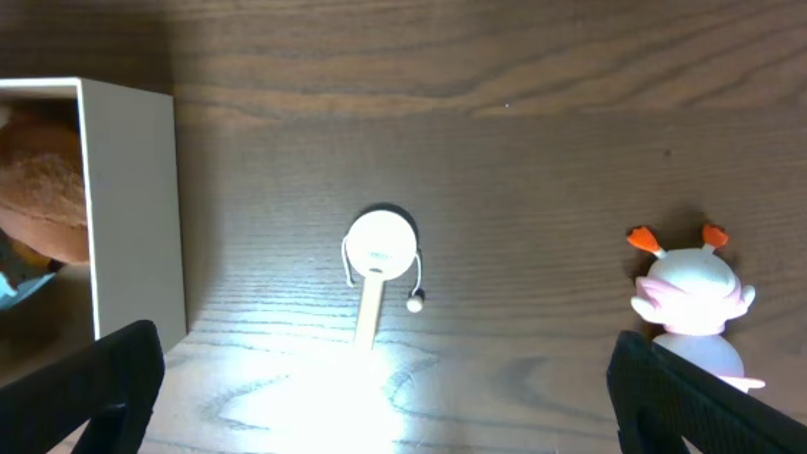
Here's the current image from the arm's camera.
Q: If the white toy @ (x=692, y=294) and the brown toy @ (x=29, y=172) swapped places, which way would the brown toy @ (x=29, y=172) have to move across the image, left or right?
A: right
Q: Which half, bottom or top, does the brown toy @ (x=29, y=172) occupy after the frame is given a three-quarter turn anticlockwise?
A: top
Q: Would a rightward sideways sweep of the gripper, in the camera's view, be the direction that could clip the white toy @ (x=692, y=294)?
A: yes
